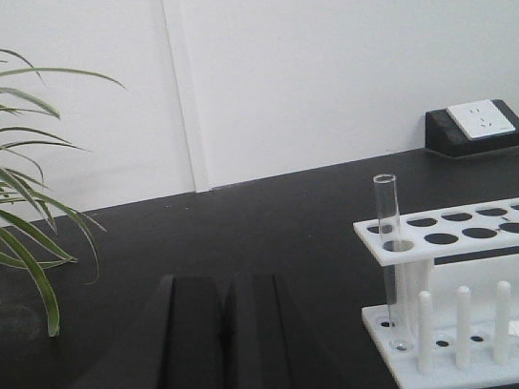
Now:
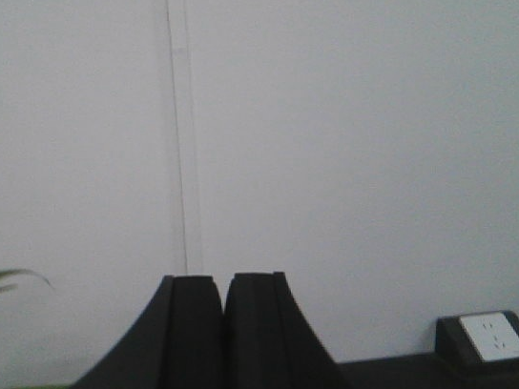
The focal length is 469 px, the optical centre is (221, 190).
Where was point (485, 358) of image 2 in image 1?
[472, 137]
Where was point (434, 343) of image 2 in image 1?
[424, 138]
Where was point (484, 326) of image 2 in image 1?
[471, 111]
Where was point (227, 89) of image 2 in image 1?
out of view
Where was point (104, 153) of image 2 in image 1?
out of view
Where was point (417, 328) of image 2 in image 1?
[406, 124]
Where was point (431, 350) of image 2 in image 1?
[422, 145]
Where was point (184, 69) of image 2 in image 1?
out of view
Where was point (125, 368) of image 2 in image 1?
on the gripper
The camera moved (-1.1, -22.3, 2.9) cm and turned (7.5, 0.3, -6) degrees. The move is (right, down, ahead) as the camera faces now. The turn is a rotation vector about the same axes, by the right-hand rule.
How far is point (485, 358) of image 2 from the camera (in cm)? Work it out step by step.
Same point in image 1: (472, 137)
Lens distortion: small
Corrected for the turn = (472, 137) rotated by (-7.5, -0.3, 6) degrees = (469, 225)
Shift in y = 225 - 358 = -133 px
Pixels from centre = 225 - 190 = 35 px
Depth = (focal length × move down - pixels from centre × move ahead) / shift = (469 × (-22.3) - 35 × 2.9) / (-133) = (-10458.7 - 101.5) / (-133) = -10560.2 / (-133) = 79.4 cm
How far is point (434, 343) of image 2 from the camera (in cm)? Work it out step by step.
Same point in image 1: (424, 138)
Lens distortion: small
Corrected for the turn = (424, 138) rotated by (-7.5, -0.3, 6) degrees = (422, 221)
Shift in y = 221 - 343 = -122 px
Pixels from centre = 221 - 190 = 31 px
Depth = (focal length × move down - pixels from centre × move ahead) / shift = (469 × (-22.3) - 31 × 2.9) / (-122) = (-10458.7 - 89.9) / (-122) = -10548.6 / (-122) = 86.5 cm
